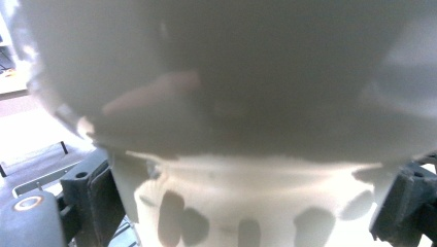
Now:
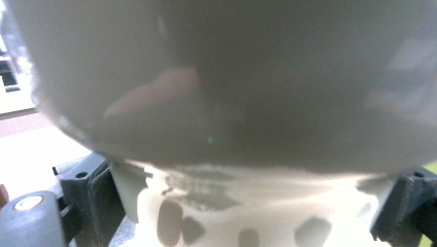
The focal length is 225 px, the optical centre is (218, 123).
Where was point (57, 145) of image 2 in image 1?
[1, 139]
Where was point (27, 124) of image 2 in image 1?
out of view
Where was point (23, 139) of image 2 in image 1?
out of view
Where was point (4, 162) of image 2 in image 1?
out of view
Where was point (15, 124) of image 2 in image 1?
out of view
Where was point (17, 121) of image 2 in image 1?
out of view
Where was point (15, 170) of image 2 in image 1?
out of view
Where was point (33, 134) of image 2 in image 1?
out of view
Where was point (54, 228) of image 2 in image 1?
on the gripper
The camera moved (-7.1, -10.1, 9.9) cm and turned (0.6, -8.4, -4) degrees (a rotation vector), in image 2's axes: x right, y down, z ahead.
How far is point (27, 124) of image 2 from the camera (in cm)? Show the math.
In image 1: out of view, so can't triangulate
Depth by eye ~ 111.8 cm
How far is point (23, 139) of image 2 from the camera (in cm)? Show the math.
In image 1: out of view, so can't triangulate
Depth by eye ~ 112.2 cm
